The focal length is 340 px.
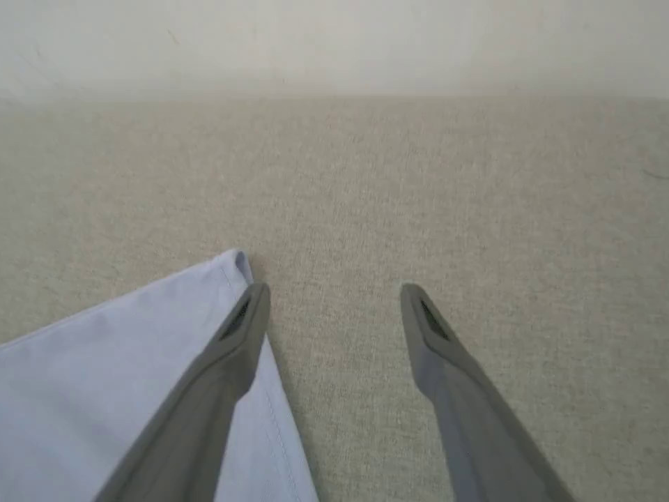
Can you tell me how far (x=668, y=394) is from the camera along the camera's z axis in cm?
16.5

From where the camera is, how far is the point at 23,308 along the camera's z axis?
235 mm

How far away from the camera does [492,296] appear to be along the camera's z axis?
19.8 cm

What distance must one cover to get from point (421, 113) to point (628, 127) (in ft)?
0.52

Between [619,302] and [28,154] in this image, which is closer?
[619,302]

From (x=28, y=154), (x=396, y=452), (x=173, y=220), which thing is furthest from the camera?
(x=28, y=154)

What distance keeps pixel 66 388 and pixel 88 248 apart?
0.330 ft

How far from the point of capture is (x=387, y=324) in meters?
0.20

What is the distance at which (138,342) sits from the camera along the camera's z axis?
8.29 inches

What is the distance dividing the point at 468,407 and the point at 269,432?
14.1 centimetres

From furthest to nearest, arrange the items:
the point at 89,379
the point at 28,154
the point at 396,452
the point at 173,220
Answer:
the point at 28,154, the point at 173,220, the point at 89,379, the point at 396,452

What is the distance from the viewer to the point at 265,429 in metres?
0.18

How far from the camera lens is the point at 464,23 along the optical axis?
1.133ft

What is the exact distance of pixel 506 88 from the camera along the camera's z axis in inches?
15.80

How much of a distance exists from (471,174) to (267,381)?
0.19 meters

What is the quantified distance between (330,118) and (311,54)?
0.560ft

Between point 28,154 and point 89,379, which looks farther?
point 28,154

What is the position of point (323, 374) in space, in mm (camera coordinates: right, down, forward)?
(-6, 68, 189)

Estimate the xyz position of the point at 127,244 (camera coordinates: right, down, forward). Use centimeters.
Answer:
(-15.2, -0.5, 25.0)

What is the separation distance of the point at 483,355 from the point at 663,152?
0.698 feet

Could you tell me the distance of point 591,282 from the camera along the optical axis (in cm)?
19.6

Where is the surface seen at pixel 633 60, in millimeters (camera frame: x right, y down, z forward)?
(313, -199, 341)
